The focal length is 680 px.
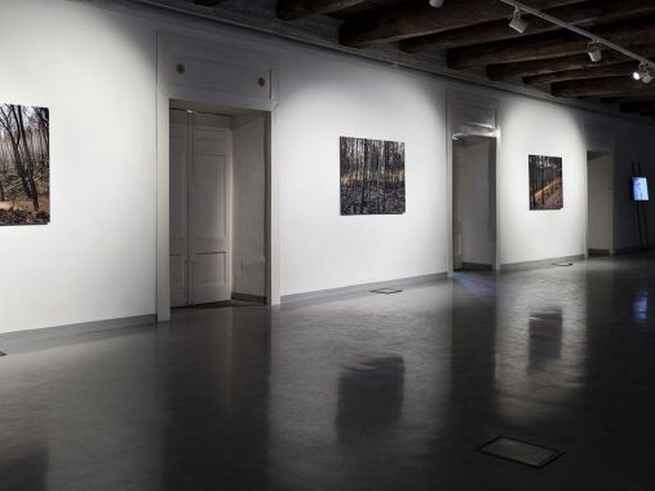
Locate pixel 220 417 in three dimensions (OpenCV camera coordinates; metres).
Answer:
(-0.66, 1.06, 4.14)

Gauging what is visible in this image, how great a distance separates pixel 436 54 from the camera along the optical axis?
36.6 feet

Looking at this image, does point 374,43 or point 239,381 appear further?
point 374,43

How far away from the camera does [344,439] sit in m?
3.81

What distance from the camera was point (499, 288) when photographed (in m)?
10.4

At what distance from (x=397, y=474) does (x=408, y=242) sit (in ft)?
25.4

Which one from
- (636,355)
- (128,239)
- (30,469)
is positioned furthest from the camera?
(128,239)

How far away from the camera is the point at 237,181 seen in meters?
8.90

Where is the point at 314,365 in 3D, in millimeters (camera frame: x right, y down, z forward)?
(-111, 973, 5544)

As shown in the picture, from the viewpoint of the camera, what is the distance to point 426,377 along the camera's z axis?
5173mm

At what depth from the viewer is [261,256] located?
28.5ft

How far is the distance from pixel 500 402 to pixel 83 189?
4.44m

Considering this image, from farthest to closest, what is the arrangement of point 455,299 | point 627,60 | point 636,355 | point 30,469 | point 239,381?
point 627,60
point 455,299
point 636,355
point 239,381
point 30,469

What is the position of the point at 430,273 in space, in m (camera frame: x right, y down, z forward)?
(1.70, 0.46, 11.42)

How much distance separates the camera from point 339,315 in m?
7.93

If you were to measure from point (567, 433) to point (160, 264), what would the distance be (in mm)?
4704

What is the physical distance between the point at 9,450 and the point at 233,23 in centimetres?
587

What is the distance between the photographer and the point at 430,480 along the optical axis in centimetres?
329

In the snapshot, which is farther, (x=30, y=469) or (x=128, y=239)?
(x=128, y=239)

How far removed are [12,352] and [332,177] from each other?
501 cm

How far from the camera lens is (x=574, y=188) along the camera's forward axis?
604 inches

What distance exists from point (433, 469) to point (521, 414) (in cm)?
113

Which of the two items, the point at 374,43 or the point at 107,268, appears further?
the point at 374,43
